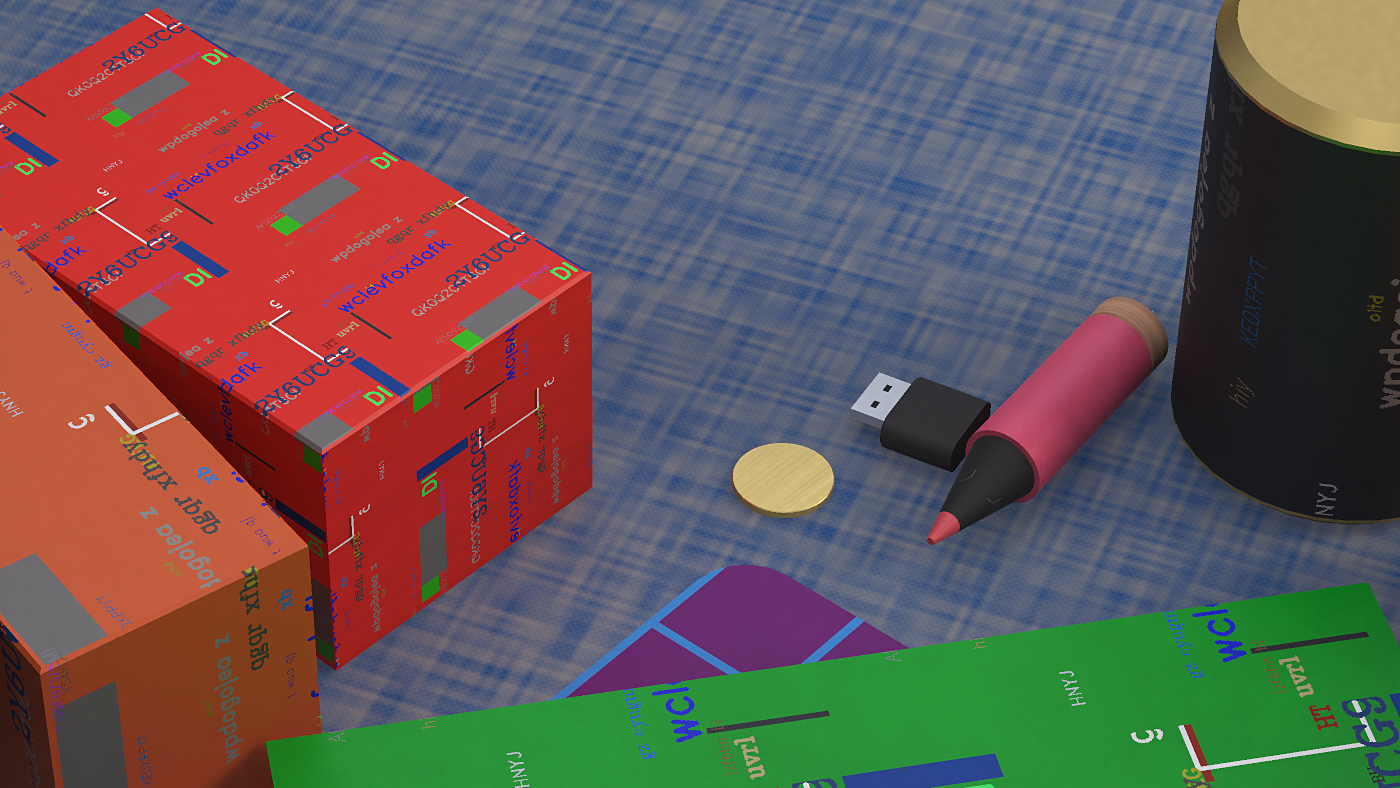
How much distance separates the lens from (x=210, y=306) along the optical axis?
0.825m

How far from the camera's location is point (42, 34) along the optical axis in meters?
0.998

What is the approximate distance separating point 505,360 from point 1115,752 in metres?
0.150

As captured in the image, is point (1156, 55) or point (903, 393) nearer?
point (903, 393)

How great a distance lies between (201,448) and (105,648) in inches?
2.14

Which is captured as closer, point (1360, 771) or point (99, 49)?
point (1360, 771)

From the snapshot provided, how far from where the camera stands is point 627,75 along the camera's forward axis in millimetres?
989

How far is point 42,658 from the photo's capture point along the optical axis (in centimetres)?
73.4

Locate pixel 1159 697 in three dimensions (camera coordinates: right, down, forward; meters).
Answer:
(0.091, 0.060, 0.794)

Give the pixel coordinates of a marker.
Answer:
(1054, 413)

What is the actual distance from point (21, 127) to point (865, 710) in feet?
0.755

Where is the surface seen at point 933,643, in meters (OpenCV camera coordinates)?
(0.049, 0.053, 0.843)

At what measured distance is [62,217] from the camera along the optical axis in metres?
0.846

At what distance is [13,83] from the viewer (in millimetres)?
983

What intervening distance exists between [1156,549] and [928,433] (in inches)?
2.22

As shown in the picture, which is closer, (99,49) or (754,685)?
(754,685)

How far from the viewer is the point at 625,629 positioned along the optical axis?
84.5cm

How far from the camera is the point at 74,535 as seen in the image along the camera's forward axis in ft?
2.489

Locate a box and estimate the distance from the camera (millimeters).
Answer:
(310,312), 824 millimeters
